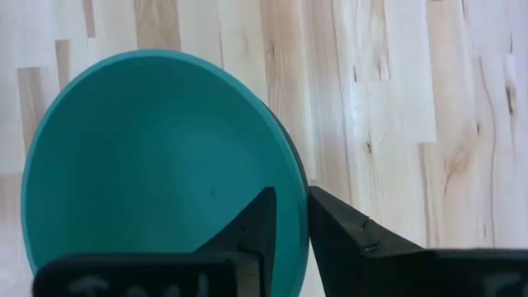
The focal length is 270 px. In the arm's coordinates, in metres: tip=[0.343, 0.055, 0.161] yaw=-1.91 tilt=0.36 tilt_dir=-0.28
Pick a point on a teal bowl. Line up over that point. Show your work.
Teal bowl: at (162, 145)
Going straight down, the gripper lands at: (279, 166)
Error right in the image ≈ -0.074 m
Error up in the image ≈ 0.021 m
Image right, in the arm's axes = (cos(yaw), sin(yaw)) = (cos(-1.91), sin(-1.91)) = (-0.333, -0.943)
Image up, in the arm's axes = (-sin(yaw), cos(yaw)) = (0.943, -0.333)
Move = error right · image right + error up · image up = -0.074 · (-0.333, -0.943) + 0.021 · (0.943, -0.333) = (0.044, 0.063) m
Target = tip + move = (0.343, 0.055) + (0.044, 0.063) = (0.387, 0.118) m
Length of the move = √(0.044² + 0.063²) = 0.077 m
Already lined up (within 0.02 m)? 0.077 ≥ 0.02, so no
